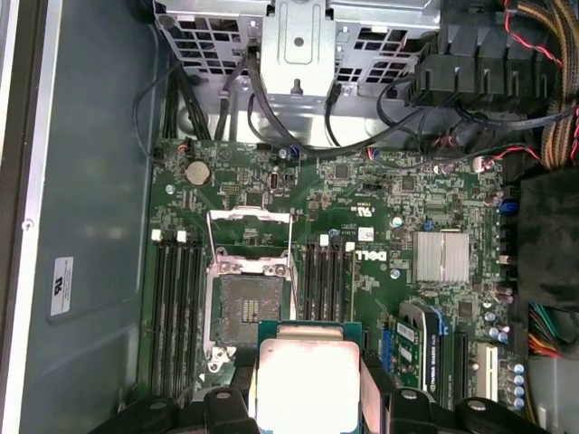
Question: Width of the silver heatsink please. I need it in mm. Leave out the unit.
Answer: 45

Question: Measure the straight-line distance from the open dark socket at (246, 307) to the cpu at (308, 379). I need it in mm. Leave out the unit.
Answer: 156

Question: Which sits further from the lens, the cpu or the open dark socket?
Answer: open dark socket

